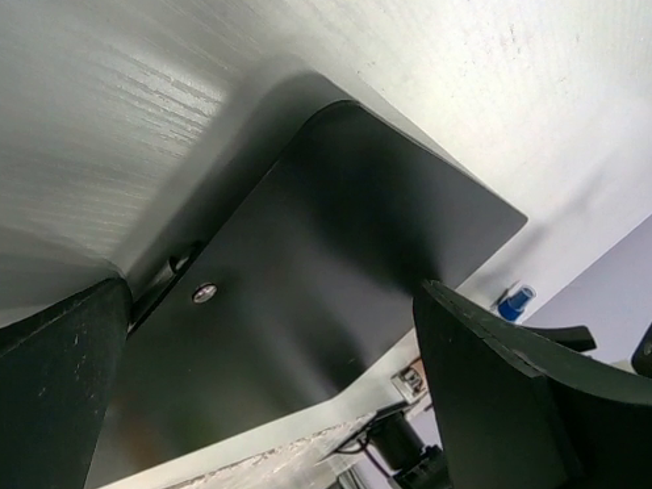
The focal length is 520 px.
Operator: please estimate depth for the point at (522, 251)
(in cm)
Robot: ~45.4cm.
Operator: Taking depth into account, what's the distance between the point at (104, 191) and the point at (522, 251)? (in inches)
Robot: ~15.9in.
